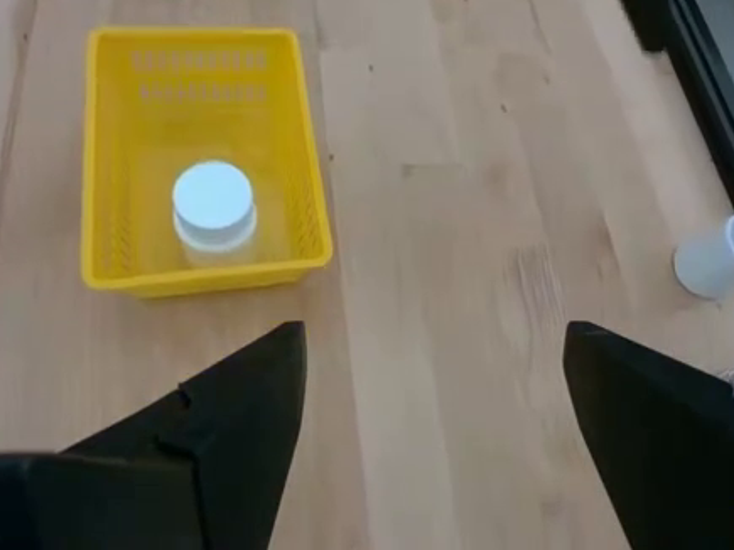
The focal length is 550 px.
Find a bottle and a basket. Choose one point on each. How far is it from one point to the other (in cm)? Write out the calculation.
Bottle: at (728, 257), depth: about 33.2 cm
Basket: at (196, 91), depth: about 33.0 cm
Offset across the image: about 33.9 cm
Depth offset = 33.2 - 33.0 = 0.2 cm
Straight-line distance = sqrt(offset across the image^2 + depth offset^2) = sqrt(33.9^2 + 0.2^2) = 33.9 cm
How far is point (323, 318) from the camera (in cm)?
31.2
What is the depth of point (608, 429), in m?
0.088
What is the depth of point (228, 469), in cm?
6.8
